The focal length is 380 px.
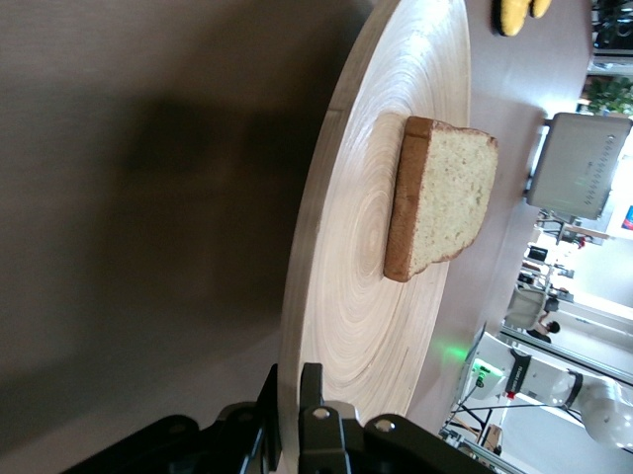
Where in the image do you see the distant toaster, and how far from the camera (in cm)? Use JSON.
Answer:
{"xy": [584, 163], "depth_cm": 92.9}

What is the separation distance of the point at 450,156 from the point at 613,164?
889mm

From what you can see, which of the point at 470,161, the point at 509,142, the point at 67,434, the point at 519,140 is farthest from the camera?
the point at 519,140

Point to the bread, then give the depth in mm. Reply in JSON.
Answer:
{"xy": [440, 197], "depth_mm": 268}

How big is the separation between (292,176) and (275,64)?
58mm

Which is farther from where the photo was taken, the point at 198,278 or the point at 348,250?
the point at 348,250

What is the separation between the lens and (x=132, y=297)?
0.152 metres

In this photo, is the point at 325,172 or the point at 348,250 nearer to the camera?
the point at 325,172

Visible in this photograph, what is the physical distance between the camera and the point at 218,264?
7.29 inches

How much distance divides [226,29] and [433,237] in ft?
0.625

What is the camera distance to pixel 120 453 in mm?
100

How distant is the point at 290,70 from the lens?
0.611 feet

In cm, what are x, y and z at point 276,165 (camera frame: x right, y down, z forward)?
(-2.2, -3.9, 19.8)

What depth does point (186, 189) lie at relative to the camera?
158 mm

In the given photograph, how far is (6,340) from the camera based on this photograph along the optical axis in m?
0.120

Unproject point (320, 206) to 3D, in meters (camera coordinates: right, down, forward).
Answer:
(0.000, -0.011, 0.117)

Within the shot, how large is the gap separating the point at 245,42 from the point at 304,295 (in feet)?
0.367

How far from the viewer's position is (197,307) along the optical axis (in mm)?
183

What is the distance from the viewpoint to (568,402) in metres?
1.038
